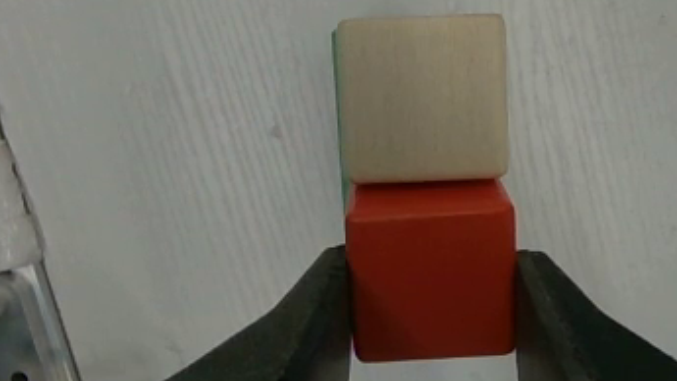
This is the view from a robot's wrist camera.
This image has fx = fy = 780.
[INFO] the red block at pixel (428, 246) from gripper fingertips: 0.8 inches.
